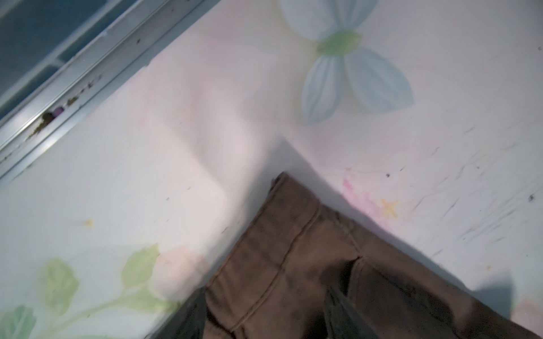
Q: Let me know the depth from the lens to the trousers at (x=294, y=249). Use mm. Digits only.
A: 147
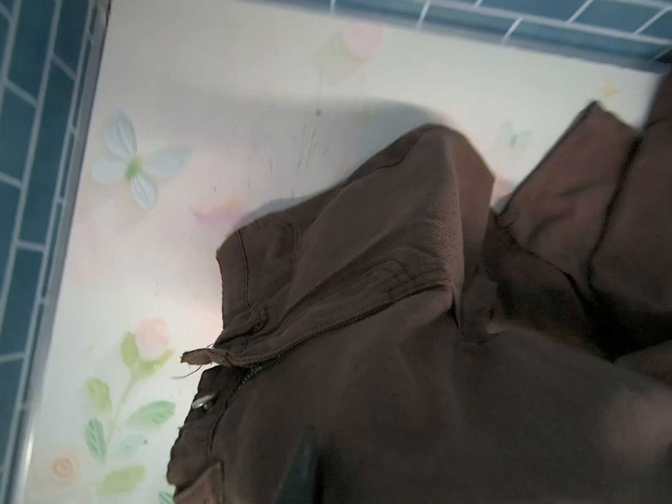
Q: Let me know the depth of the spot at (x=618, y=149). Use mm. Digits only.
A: 389
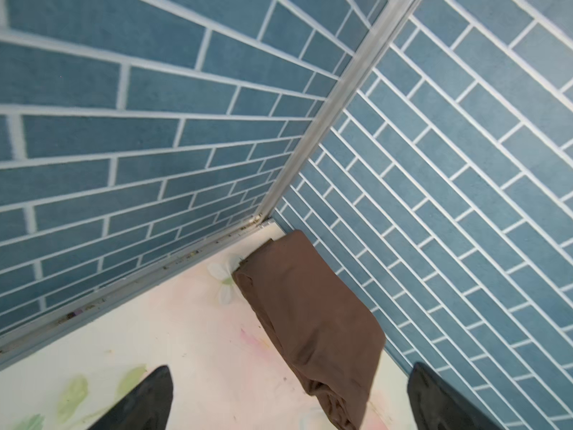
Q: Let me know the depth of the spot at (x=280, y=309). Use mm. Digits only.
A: 446
